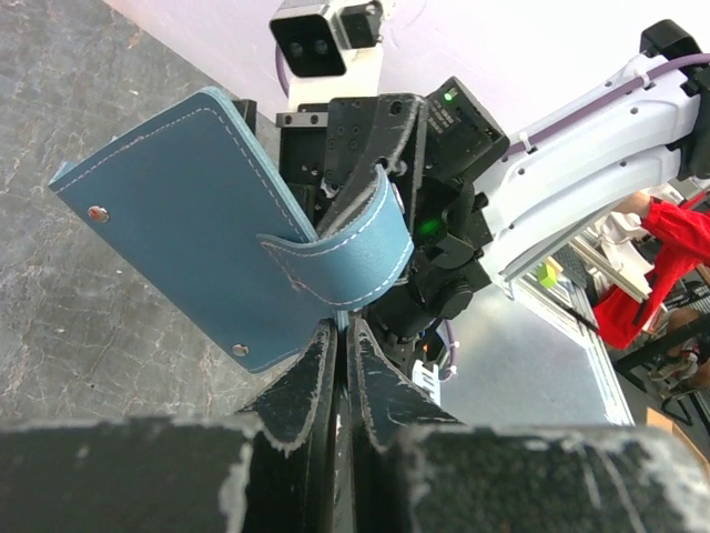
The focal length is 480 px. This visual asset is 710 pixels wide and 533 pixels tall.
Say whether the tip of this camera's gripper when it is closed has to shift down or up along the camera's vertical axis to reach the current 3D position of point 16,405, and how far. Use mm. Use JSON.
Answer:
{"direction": "down", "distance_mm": 66}

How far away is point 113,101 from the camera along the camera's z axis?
0.517 meters

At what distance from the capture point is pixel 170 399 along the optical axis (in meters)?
0.351

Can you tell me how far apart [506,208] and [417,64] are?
0.359 meters

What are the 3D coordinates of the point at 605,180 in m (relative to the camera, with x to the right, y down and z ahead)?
(0.221, -0.076, 0.426)

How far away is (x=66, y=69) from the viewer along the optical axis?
50.2cm

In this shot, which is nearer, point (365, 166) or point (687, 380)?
point (365, 166)

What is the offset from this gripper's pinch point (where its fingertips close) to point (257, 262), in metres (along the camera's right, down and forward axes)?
(-0.026, -0.020, 0.001)

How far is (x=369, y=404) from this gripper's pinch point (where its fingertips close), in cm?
6.8

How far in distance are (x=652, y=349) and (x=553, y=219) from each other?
135.89 inches

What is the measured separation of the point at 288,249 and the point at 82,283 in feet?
0.980

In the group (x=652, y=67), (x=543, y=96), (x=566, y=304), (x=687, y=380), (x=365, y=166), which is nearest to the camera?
(x=365, y=166)

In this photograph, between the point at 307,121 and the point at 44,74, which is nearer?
the point at 307,121

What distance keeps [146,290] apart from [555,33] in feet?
1.986

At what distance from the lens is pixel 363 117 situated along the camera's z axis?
271 millimetres

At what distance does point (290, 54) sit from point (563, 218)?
0.291m

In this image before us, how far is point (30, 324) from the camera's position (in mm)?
321

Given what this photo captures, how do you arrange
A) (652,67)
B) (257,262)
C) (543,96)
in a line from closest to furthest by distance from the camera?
(257,262)
(652,67)
(543,96)

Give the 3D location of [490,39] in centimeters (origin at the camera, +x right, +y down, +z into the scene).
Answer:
(18.5, -30.9, 65.4)

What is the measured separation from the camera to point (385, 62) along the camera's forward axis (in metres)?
0.683

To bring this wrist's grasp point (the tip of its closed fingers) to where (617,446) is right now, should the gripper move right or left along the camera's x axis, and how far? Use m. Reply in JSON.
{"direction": "right", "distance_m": 0.022}

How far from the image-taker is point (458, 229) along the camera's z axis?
1.297 ft

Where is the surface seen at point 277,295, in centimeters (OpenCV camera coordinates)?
(-2.6, 1.0, 16.0)

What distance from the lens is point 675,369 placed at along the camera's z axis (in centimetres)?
347.1

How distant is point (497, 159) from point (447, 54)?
1.226 feet

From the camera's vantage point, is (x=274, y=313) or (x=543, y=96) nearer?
(x=274, y=313)

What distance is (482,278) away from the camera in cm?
48.0
